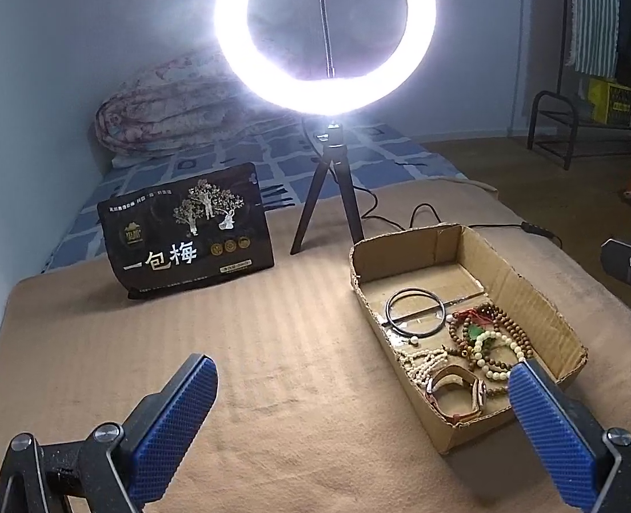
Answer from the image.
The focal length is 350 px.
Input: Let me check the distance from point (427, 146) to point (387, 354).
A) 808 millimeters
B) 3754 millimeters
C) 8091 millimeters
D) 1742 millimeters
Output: D) 1742 millimeters
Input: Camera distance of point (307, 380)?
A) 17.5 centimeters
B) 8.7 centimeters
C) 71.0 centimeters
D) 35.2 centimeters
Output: D) 35.2 centimeters
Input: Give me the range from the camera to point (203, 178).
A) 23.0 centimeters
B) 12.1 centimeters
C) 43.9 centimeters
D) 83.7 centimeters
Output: C) 43.9 centimeters
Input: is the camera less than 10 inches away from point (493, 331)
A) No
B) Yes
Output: A) No
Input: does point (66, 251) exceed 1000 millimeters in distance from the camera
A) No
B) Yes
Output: A) No
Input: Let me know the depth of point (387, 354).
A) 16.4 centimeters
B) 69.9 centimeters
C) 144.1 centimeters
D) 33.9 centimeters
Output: D) 33.9 centimeters
